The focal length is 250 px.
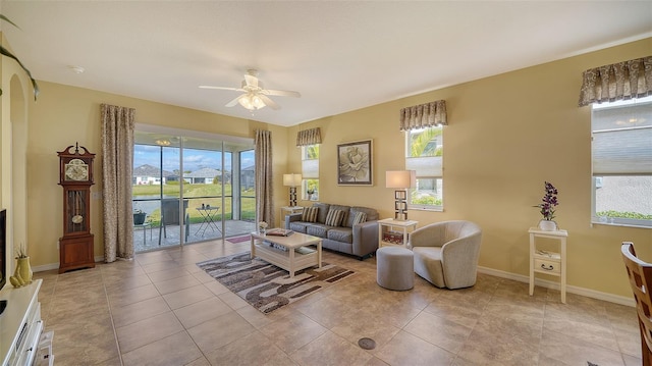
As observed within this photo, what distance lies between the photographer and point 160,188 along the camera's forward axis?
516 cm

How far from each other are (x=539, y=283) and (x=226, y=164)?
20.0 feet

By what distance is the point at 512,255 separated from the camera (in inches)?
138

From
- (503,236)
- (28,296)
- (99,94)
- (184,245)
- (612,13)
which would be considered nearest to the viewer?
(28,296)

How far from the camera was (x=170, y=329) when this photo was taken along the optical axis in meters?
2.37

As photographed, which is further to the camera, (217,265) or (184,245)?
(184,245)

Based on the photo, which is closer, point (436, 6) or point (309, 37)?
point (436, 6)

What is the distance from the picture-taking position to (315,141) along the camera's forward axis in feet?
20.2

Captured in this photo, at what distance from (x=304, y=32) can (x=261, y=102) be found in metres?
1.18

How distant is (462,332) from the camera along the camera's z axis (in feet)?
7.58

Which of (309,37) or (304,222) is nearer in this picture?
(309,37)

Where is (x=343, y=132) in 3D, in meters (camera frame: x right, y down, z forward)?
(0.40, -1.14, 5.64)

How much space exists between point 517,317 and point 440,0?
122 inches

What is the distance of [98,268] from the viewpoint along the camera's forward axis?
3.97 m

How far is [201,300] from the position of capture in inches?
116

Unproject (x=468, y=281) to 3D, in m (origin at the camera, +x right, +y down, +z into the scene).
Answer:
(1.83, 1.27, 3.23)

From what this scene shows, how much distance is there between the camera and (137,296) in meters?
3.04

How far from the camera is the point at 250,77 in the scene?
3.15 meters

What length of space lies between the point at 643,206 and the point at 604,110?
3.74ft

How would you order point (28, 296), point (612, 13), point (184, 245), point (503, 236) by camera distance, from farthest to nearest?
point (184, 245), point (503, 236), point (612, 13), point (28, 296)

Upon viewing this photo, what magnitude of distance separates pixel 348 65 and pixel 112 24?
255cm

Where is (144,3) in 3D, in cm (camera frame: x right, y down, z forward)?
(-157, -155, 218)

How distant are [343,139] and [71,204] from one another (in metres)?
4.89
